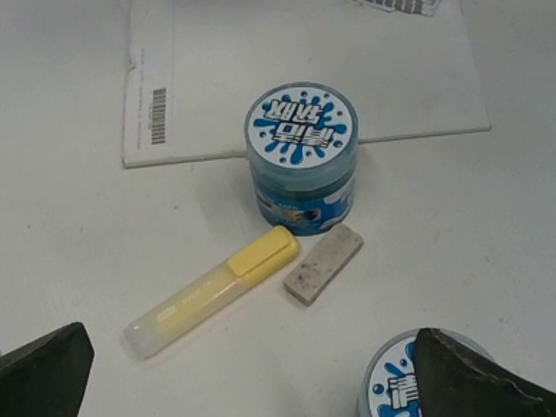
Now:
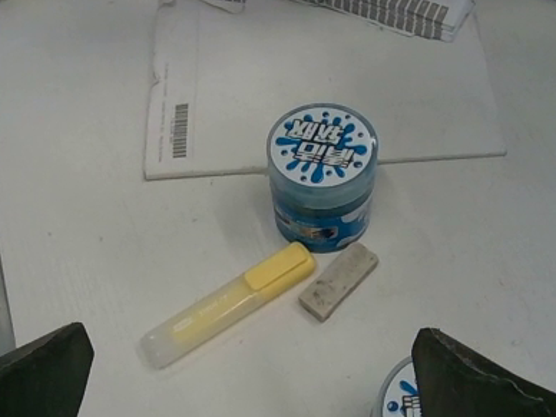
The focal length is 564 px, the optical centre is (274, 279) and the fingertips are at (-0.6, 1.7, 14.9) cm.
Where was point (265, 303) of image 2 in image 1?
[250, 288]
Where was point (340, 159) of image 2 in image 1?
[319, 139]
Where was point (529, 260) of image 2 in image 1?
[516, 235]
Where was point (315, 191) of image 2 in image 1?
[296, 172]
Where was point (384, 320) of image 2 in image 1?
[370, 301]
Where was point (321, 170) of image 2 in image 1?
[301, 151]
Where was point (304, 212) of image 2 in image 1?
[285, 195]
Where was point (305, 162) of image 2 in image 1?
[284, 143]
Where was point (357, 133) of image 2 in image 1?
[336, 112]
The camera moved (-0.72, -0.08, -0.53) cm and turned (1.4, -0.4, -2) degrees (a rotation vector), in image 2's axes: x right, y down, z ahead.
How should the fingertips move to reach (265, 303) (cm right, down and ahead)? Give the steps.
Match in image 1: (250, 288)
Lens distortion: small
Corrected for the turn = (250, 288) rotated by (-1.4, 0.4, 2) degrees = (253, 301)
Parallax in x = 253 − 265 = -12 px
Pixels from centre = 253 − 274 = -21 px
Depth = (focal length × move right − pixels from centre × move ahead) ÷ parallax = (564 × (-0.72) − (-21) × (-0.53)) ÷ (-12) = (-406.08 − 11.13) ÷ (-12) = -417.21 ÷ (-12) = 34.8 cm
Right of the camera = (x − centre x) × depth ÷ focal length = (265 − 274) × 34.8 ÷ 564 = -0.6 cm
Down from the camera = (y − centre y) × depth ÷ focal length = (303 − 279) × 34.8 ÷ 564 = 1.5 cm
From the fingertips = (right, down, depth) − fingertips = (-0.6, 1.5, 34.8) − (-0.6, 1.7, 14.9) = (0.0, -0.2, 19.9) cm
Between the fingers? no
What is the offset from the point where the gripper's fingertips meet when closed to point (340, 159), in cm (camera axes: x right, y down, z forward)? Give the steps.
Match in image 1: (319, 139)
Lens distortion: small, but the shift is too small to rely on once the turn is undone
Estimated depth ≈ 31.6 cm
Right of the camera = (x − centre x) × depth ÷ focal length = (340 − 274) × 31.6 ÷ 564 = 3.7 cm
Down from the camera = (y − centre y) × depth ÷ focal length = (159 − 279) × 31.6 ÷ 564 = -6.7 cm
From the fingertips = (right, down, depth) − fingertips = (3.7, -6.7, 31.6) − (-0.6, 1.7, 14.9) = (4.3, -8.4, 16.7) cm
Between the fingers? no
